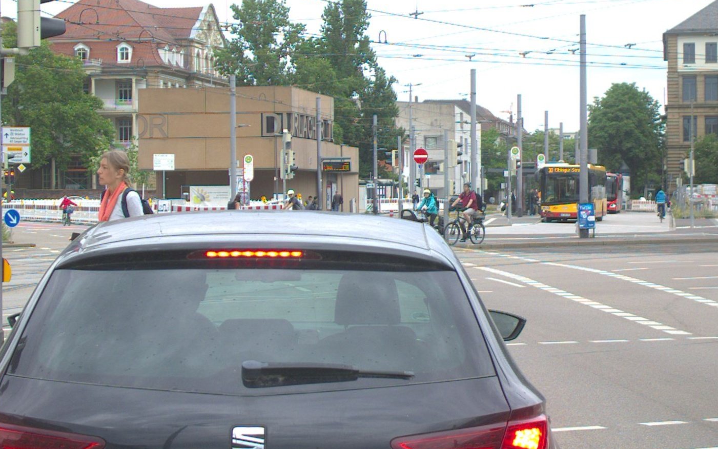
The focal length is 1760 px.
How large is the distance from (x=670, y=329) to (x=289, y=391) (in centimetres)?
1750

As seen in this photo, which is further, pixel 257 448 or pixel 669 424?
pixel 669 424

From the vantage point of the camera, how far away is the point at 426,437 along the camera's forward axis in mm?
4242

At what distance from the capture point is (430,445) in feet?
13.5

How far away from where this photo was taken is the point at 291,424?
166 inches

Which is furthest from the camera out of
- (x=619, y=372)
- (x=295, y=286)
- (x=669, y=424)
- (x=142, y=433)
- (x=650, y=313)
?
(x=650, y=313)

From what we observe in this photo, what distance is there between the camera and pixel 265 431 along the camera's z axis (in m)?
4.21

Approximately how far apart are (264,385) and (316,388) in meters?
0.14

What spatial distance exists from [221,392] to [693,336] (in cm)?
1678

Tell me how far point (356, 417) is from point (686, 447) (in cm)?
713

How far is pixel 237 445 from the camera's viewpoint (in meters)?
4.16

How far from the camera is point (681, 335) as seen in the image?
20.4m

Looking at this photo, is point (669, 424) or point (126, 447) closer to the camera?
point (126, 447)

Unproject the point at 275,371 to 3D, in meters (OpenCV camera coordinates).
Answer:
(-0.21, 0.36, 4.37)

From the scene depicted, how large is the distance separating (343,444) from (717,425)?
831cm

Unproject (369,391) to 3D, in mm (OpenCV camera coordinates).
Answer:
(26, 405, 4298)

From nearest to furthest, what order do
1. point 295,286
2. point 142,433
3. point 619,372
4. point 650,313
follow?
point 142,433 → point 295,286 → point 619,372 → point 650,313

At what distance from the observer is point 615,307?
2479cm

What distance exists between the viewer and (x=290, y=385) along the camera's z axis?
4272 mm

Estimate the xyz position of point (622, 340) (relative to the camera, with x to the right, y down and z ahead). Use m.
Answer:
(2.95, 1.29, 19.72)

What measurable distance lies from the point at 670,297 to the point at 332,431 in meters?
23.3

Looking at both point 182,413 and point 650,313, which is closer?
point 182,413

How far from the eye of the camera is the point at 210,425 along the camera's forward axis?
417 cm
